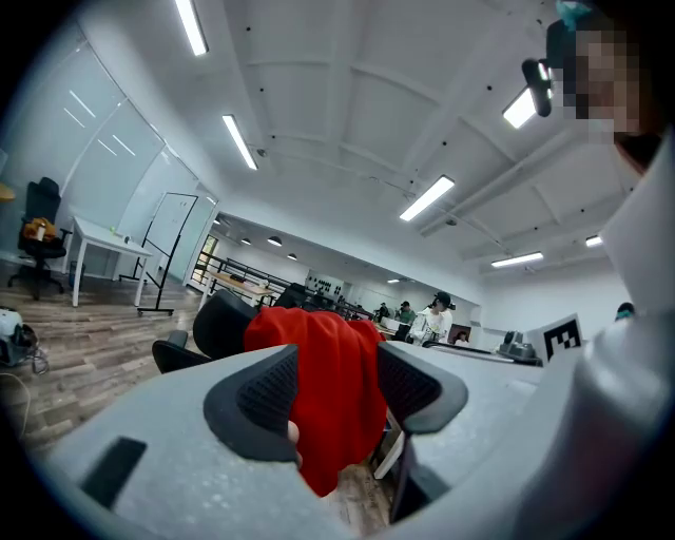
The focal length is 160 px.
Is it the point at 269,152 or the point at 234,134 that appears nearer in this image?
the point at 234,134

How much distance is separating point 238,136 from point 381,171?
2.803 metres

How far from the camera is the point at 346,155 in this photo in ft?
9.791

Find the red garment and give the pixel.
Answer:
[332,411]

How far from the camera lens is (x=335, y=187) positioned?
13.432 ft

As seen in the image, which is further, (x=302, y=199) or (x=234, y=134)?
(x=302, y=199)

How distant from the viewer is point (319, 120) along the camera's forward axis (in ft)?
7.561

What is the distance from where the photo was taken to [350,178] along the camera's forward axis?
3.603 meters

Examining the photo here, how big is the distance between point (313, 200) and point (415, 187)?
100.76 inches

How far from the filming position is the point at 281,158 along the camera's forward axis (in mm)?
3483

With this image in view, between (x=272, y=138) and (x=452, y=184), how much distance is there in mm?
3728

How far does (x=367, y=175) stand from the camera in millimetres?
2303

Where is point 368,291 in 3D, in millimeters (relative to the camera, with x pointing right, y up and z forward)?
(1146, -943, 5837)

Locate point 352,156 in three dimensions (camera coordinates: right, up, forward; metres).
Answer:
(0.314, 2.323, 2.967)

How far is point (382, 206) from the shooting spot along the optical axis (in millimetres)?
4172

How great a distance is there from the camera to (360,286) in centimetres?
588.7

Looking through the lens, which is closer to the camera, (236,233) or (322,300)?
(322,300)

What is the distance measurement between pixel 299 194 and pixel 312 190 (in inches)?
15.70
